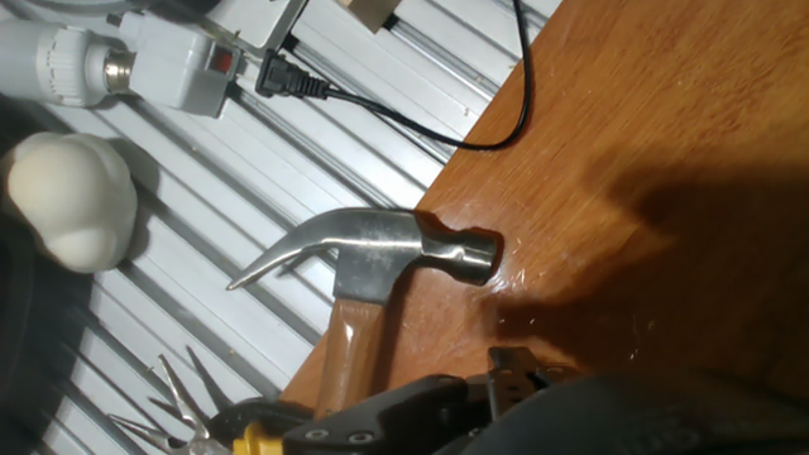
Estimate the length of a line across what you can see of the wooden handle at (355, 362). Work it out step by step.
True span ≈ 2.6 cm
Endpoints: (326, 357), (374, 366)
Span in the image = √((374 − 326)² + (366 − 357)²) = 49 px
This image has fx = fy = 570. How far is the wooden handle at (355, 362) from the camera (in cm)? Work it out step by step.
Depth = focal length × true span / span in the image = 570 × 2.6 / 49 = 30.2 cm
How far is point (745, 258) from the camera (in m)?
0.298
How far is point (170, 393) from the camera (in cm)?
37.0
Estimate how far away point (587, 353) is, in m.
0.314
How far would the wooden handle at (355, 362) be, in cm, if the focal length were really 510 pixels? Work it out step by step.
Depth = focal length × true span / span in the image = 510 × 2.6 / 49 = 27.1 cm
